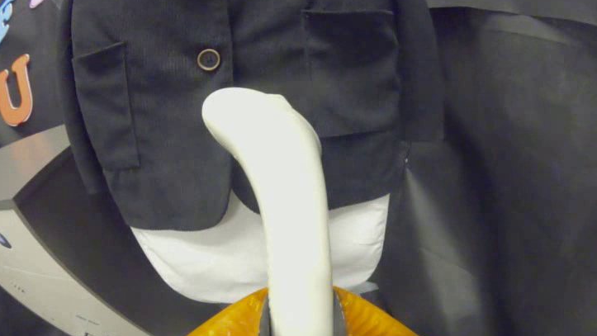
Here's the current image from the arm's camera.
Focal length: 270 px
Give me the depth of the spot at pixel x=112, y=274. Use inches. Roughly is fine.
~12 inches
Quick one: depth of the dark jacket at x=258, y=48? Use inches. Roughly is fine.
~7 inches
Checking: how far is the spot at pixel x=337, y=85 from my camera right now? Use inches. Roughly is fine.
~8 inches
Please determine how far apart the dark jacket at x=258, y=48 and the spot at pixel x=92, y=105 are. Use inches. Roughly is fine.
~6 inches
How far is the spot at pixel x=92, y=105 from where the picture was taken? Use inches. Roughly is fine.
~7 inches
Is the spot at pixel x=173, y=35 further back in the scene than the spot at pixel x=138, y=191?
Nope
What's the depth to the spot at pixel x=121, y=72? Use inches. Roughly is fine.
~7 inches
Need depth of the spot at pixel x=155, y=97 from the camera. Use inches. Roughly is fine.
~8 inches
